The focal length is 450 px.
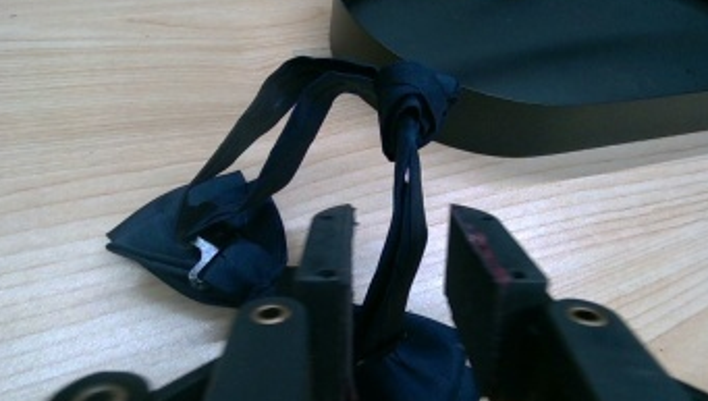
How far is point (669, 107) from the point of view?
19.8 cm

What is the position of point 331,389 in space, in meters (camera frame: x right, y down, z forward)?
(-0.004, 0.032, 0.075)

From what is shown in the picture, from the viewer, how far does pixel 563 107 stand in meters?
0.18

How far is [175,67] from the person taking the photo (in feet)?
0.66

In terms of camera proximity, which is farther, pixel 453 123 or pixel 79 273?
pixel 453 123

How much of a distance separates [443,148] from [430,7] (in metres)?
0.11

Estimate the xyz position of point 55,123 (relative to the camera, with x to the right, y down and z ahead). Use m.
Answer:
(-0.113, -0.029, 0.172)

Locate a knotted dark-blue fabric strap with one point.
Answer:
(405,188)

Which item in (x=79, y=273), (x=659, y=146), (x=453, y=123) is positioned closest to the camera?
(x=79, y=273)

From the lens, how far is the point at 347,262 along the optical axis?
79mm

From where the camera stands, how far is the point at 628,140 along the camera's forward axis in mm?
212

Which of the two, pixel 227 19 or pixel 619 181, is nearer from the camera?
pixel 619 181

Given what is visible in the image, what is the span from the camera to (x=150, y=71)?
198mm

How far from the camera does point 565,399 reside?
0.193 ft

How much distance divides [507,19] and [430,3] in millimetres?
47

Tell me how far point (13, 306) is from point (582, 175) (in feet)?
0.70

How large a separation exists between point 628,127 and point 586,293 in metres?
0.09

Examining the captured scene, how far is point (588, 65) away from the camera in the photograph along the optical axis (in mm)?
251
